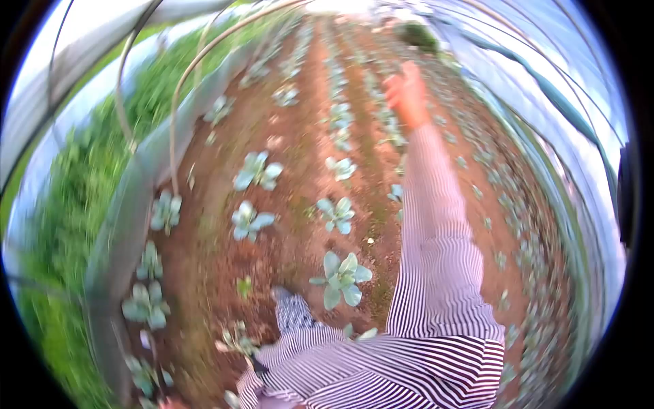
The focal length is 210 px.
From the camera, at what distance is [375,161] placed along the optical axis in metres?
1.946

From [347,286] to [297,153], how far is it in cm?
119.3

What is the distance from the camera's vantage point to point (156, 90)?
4.166 feet

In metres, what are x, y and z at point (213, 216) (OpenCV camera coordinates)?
(-0.733, 0.160, 1.378)

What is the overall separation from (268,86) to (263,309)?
235.6 cm

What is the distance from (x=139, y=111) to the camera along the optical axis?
1.119 metres

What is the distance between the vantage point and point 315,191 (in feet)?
5.508

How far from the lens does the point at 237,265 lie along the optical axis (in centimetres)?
121.6

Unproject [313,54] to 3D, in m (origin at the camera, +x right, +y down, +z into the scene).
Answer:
(-0.038, -2.413, 3.028)

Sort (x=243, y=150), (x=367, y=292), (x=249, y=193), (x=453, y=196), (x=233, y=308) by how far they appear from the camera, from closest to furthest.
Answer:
(x=453, y=196)
(x=233, y=308)
(x=367, y=292)
(x=249, y=193)
(x=243, y=150)

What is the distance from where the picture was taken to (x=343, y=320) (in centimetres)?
114.2

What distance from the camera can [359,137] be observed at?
2.124 meters

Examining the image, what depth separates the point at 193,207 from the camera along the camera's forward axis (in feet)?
4.396

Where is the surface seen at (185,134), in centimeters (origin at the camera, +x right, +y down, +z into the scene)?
(-104.6, -48.4, 140.4)

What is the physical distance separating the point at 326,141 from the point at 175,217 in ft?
4.622

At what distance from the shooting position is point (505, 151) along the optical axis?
240.8 centimetres

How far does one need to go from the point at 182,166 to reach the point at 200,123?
467 millimetres

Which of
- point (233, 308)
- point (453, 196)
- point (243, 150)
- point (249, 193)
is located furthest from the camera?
point (243, 150)

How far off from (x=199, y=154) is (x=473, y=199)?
268.3 centimetres

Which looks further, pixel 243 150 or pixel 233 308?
pixel 243 150

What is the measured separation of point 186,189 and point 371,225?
145.3 centimetres

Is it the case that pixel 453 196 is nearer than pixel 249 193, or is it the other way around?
pixel 453 196
